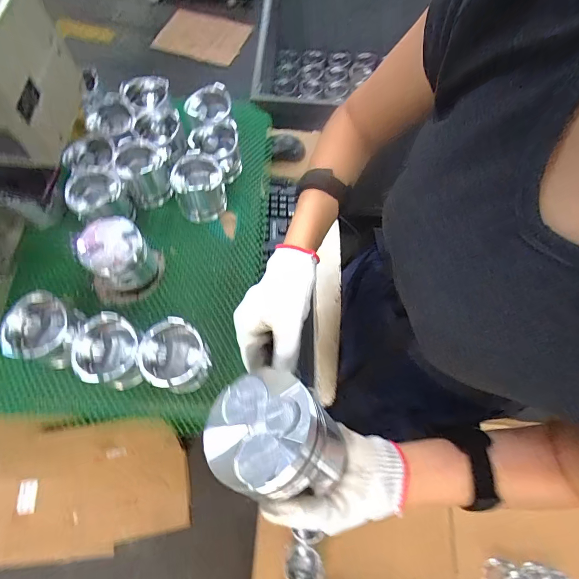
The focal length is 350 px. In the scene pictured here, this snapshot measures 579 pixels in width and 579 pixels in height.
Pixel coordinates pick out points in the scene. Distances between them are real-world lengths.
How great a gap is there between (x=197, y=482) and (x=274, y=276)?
1145 millimetres

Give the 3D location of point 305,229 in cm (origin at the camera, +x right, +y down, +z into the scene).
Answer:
(1.8, -6.7, 39.2)

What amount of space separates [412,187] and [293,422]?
0.208m

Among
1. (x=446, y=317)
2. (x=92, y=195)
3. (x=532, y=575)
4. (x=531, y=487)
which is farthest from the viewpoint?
(x=532, y=575)

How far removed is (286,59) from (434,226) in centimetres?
157.0

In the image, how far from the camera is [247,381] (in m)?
0.300

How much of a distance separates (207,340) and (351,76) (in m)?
1.440

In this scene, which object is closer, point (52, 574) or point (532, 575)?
point (532, 575)

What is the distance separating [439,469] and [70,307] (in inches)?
23.55

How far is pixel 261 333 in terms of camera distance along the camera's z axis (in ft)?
1.141

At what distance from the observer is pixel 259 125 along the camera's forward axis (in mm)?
809

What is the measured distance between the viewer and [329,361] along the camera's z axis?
68.4cm

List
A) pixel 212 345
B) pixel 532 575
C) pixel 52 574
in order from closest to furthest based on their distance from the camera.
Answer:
pixel 212 345
pixel 532 575
pixel 52 574

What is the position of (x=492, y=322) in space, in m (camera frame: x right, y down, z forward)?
(0.135, 0.022, 0.237)

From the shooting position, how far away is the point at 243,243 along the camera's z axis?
0.673m

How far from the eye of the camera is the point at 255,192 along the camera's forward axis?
74.2cm

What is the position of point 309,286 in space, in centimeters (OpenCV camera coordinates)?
(2.0, -0.3, 35.5)

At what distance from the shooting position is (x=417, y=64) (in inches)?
13.51

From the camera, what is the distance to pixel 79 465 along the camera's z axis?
1178mm

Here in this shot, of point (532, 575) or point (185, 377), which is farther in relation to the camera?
point (532, 575)

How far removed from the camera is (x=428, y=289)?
0.285 m

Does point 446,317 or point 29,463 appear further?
point 29,463

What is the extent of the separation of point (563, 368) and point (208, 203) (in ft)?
1.875
